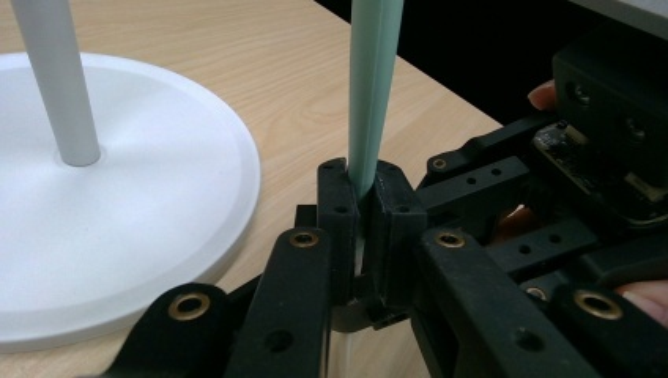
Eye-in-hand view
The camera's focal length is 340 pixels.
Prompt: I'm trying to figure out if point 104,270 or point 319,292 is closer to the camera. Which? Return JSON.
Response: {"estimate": "point 319,292"}

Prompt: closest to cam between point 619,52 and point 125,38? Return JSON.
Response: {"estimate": "point 619,52"}

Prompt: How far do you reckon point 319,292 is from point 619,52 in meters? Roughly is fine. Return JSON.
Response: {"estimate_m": 0.10}

